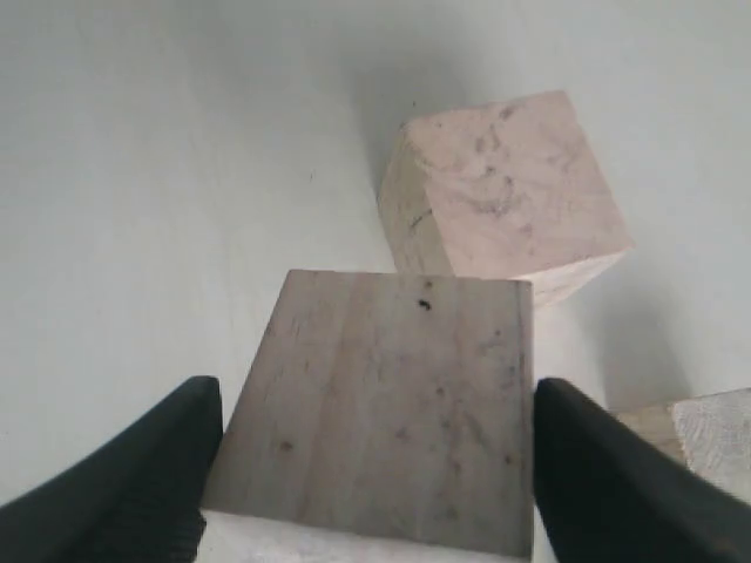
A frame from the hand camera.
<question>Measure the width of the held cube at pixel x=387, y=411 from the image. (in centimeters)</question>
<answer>Approximately 6.1cm</answer>
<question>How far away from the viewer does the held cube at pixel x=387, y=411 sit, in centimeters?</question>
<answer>Approximately 11.9cm</answer>
